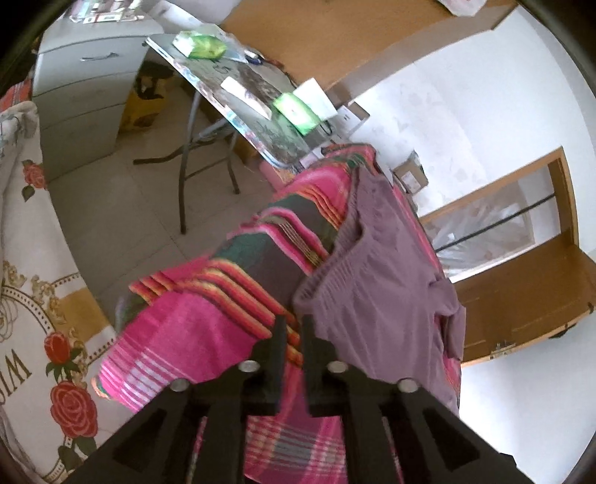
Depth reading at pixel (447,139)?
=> About 1091mm
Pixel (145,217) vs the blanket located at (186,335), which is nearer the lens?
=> The blanket located at (186,335)
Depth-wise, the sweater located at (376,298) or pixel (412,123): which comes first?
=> The sweater located at (376,298)
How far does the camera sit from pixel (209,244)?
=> About 919mm
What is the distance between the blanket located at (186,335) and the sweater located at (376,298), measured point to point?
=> About 179mm
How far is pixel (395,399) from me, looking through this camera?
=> About 62mm
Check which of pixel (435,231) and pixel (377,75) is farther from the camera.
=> Pixel (435,231)
